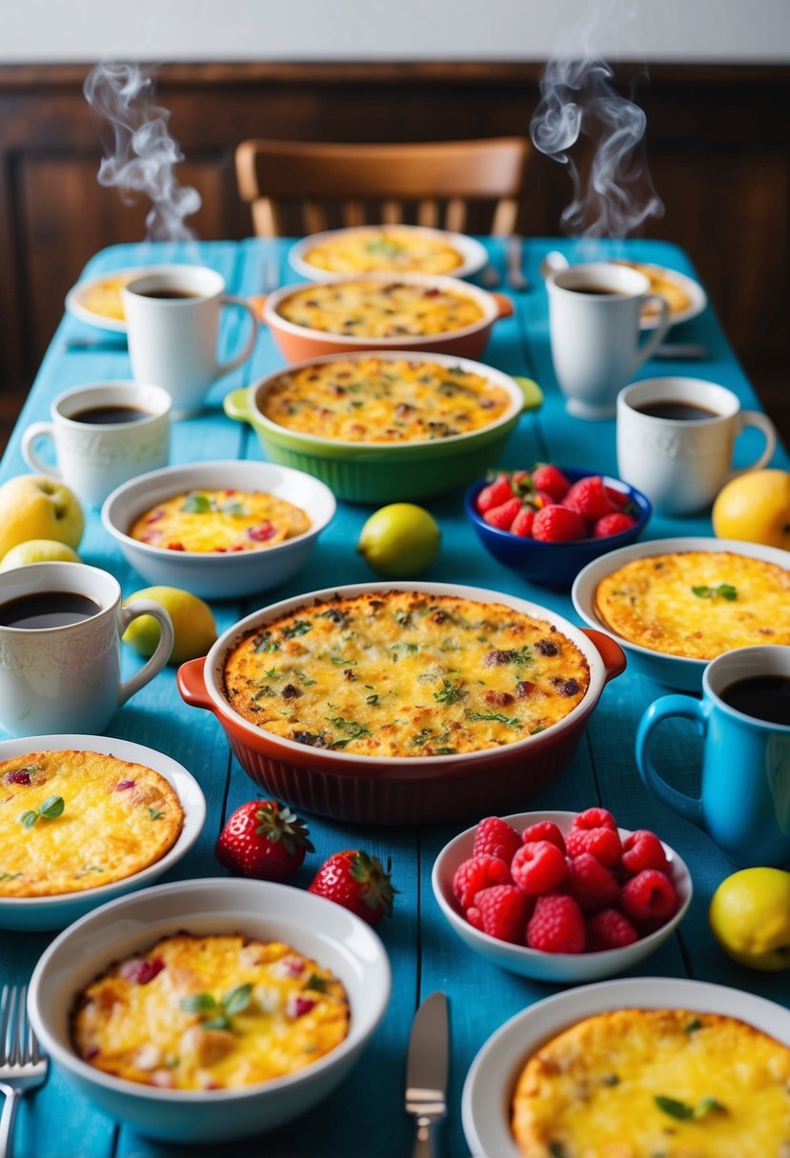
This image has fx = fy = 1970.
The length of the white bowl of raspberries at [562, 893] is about 14.1cm.
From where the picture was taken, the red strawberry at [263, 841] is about 113.0cm away.
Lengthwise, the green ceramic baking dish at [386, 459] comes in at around 25.1cm.
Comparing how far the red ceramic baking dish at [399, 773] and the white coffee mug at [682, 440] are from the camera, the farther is the white coffee mug.
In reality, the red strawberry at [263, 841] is 4.5cm wide.
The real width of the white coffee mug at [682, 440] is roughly 12.8cm.
